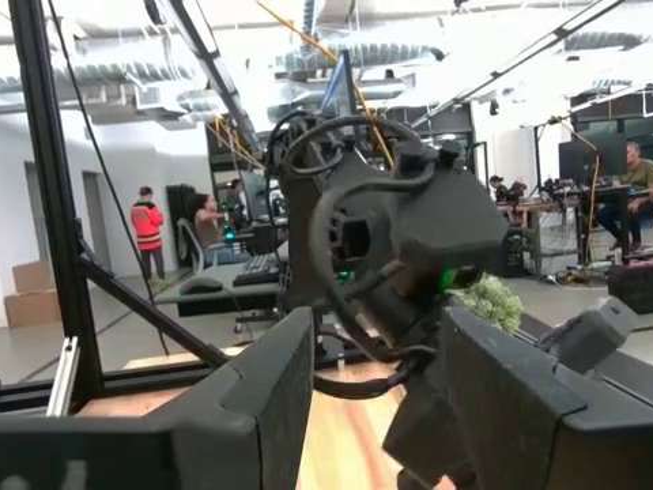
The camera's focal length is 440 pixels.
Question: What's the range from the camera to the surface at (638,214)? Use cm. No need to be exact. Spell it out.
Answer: three hundred eighty-six centimetres

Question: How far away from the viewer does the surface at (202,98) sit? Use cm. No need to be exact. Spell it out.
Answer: four hundred seventy-five centimetres

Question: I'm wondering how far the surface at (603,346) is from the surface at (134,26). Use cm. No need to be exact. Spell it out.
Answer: four hundred forty centimetres

